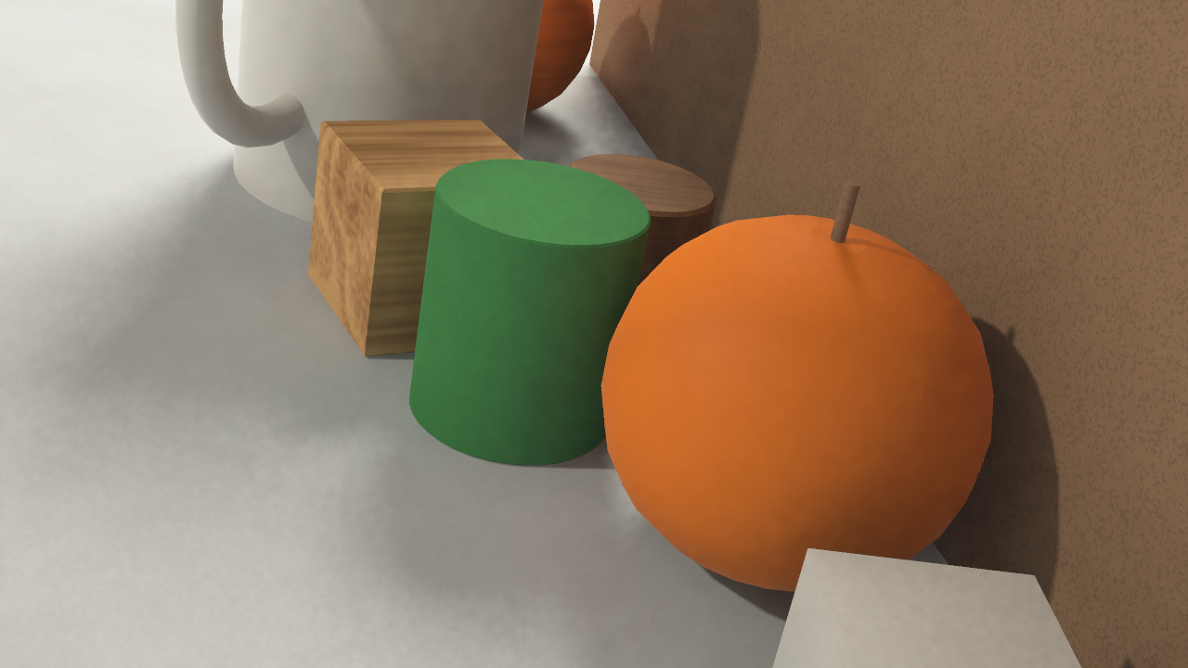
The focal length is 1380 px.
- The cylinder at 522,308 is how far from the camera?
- 251 millimeters.
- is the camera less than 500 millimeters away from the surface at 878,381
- Yes
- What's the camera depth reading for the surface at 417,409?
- 273 millimeters from the camera.
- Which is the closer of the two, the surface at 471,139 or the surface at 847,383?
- Looks like the surface at 847,383.
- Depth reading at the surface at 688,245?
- 238 millimeters from the camera.
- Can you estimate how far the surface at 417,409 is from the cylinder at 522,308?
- I get 37 millimeters.
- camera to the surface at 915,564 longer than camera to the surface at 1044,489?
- No
